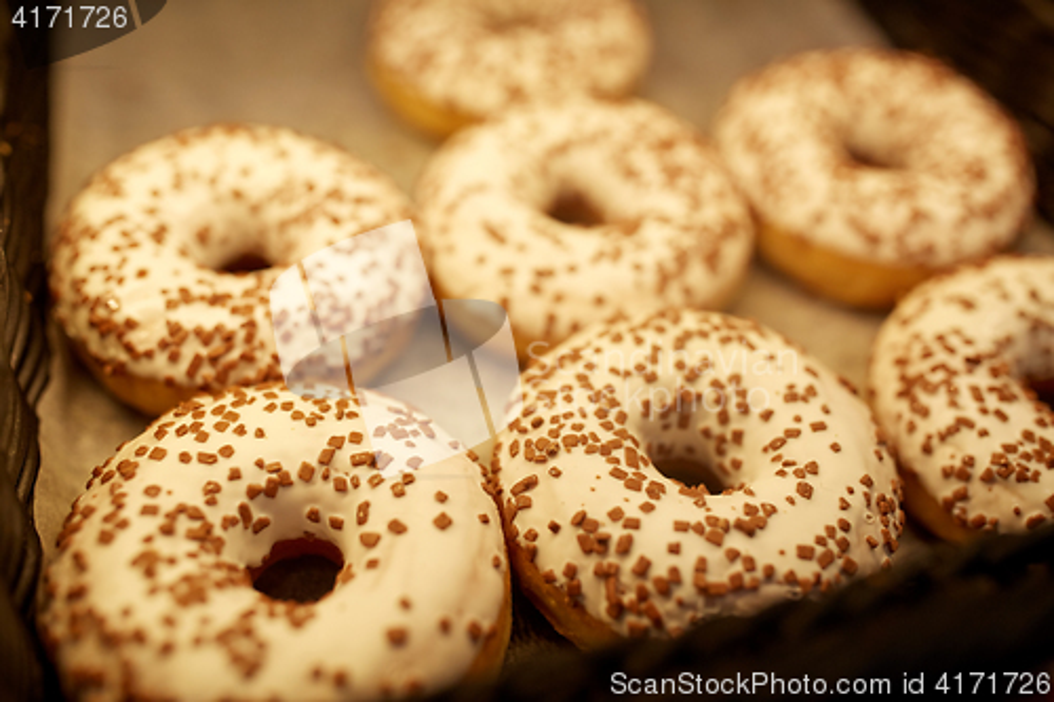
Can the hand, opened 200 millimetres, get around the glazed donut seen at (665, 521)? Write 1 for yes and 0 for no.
1
